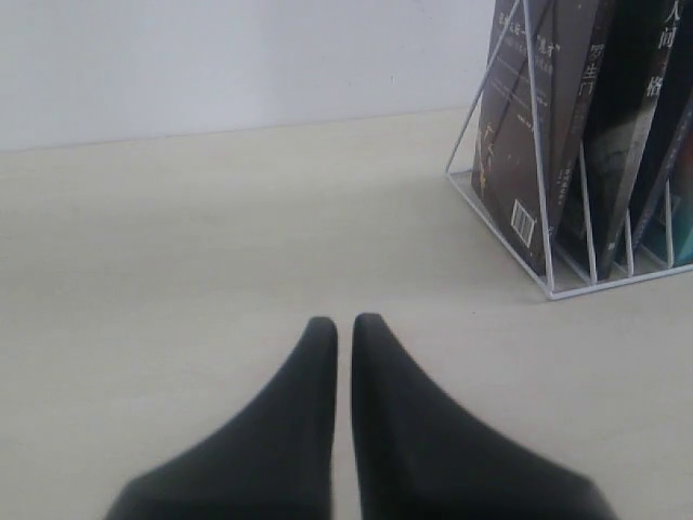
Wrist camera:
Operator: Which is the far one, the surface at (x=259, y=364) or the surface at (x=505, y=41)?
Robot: the surface at (x=505, y=41)
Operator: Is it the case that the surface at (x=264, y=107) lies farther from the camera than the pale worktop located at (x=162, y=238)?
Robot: yes
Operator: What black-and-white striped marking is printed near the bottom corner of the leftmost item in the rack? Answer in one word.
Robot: Barcode
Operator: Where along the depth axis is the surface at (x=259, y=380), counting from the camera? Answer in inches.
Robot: about 13.6 inches
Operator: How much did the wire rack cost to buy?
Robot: The photo can't show what the rack cost.
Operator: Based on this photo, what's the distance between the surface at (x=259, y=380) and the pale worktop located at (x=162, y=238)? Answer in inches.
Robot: about 7.9 inches
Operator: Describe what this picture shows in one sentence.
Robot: Two dark gripper fingers point over a mostly empty pale surface, with dark-covered books standing in a white wire rack at the upper right.
